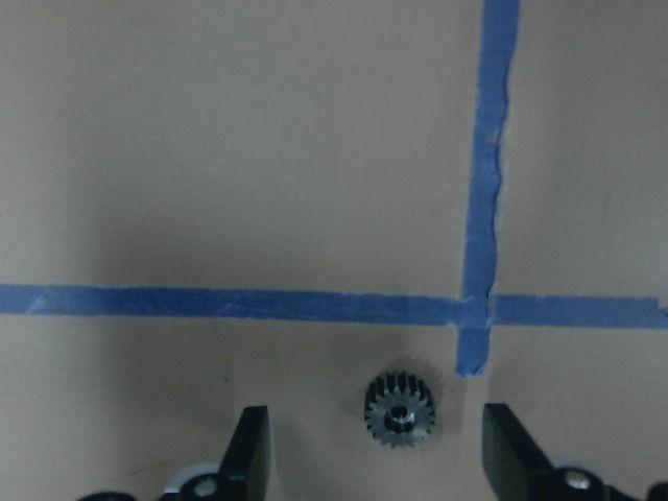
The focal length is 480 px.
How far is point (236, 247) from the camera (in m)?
0.150
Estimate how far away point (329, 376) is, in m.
0.158
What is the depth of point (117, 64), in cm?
13.9
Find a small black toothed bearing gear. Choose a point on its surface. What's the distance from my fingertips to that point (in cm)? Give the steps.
Where the fingertips would meet: at (374, 426), depth ≈ 16.0 cm
Small black toothed bearing gear: at (400, 414), depth ≈ 15.2 cm
Ahead = object depth − fingertip depth = 15.2 − 16.0 = -0.8 cm
Right of the fingertips ≈ 0.7 cm
Down from the fingertips ≈ -0.7 cm
Distance = √(ahead² + right² + down²) = √((-0.8)² + 0.7² + (-0.7)²) = 1.3 cm
